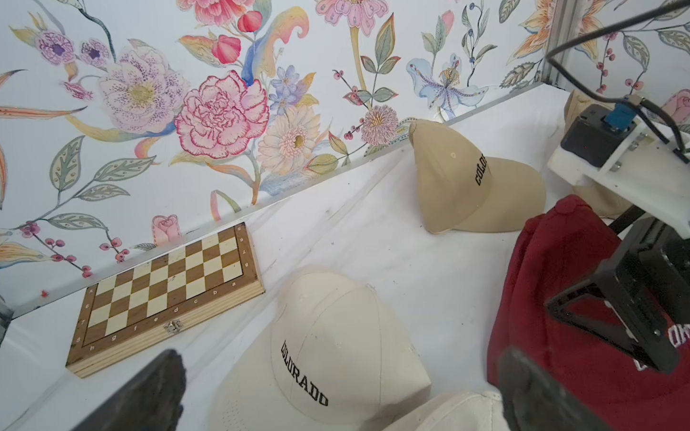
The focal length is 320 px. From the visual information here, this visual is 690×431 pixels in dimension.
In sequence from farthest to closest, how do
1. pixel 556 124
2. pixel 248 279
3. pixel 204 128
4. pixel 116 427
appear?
pixel 556 124
pixel 204 128
pixel 248 279
pixel 116 427

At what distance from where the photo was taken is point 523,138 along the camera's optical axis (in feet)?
1.99

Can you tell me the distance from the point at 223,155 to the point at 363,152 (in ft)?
0.93

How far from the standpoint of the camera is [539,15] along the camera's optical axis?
2.251ft

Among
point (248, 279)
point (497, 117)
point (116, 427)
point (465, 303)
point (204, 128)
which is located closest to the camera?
point (116, 427)

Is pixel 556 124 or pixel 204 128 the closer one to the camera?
pixel 204 128

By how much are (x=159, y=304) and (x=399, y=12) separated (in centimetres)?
58.2

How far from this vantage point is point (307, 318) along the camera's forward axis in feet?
1.04

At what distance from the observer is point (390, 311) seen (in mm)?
322

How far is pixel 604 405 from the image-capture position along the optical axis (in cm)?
27.7

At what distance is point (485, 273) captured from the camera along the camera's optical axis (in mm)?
424

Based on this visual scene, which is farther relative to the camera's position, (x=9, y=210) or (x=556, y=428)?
(x=9, y=210)

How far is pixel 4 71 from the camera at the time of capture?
373mm

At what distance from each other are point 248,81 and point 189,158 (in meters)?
0.15

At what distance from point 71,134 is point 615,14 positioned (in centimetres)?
99.3

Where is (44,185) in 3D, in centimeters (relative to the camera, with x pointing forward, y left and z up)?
(45.8, 43.6, 4.2)

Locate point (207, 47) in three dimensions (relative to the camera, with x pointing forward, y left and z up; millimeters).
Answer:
(449, 202, 231)

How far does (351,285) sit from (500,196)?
0.950 ft

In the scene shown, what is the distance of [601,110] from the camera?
0.706 feet

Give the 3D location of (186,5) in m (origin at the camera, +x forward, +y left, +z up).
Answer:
(0.411, 0.215, 0.267)

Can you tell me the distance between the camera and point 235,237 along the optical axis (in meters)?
0.49

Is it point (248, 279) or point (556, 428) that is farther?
point (248, 279)

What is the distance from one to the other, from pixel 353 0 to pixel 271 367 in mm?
522
